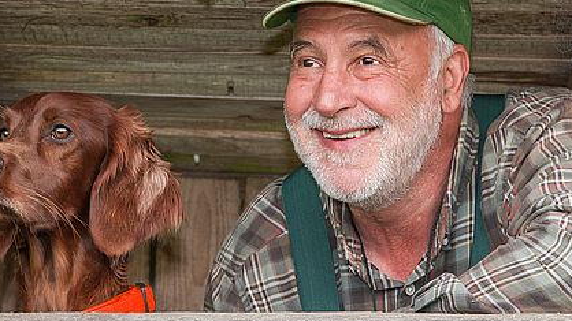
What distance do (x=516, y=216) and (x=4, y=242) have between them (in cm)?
171

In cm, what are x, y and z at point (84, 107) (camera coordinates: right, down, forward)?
(-65, -17, 467)

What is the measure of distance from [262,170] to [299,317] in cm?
278

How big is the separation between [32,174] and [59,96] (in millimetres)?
369

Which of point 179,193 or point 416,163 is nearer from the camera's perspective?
point 416,163

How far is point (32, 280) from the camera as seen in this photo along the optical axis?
184 inches

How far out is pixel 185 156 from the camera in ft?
18.4

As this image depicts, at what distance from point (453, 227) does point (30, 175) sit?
1279 millimetres

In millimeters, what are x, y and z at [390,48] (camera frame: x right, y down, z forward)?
(290, -311, 4050)

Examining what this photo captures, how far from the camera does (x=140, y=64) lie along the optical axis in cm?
479

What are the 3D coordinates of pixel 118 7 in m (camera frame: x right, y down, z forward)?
(-0.51, -0.46, 4.40)

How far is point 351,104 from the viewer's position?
4002mm

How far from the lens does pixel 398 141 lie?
158 inches

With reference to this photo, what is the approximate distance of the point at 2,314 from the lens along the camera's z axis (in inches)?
119

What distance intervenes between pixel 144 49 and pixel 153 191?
18.2 inches

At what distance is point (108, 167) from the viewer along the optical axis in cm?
467

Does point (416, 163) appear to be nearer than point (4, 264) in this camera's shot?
Yes

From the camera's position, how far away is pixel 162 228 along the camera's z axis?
4.73m

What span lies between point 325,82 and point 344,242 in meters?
0.46

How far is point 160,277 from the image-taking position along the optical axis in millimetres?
5703

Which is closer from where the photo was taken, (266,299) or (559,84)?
(266,299)
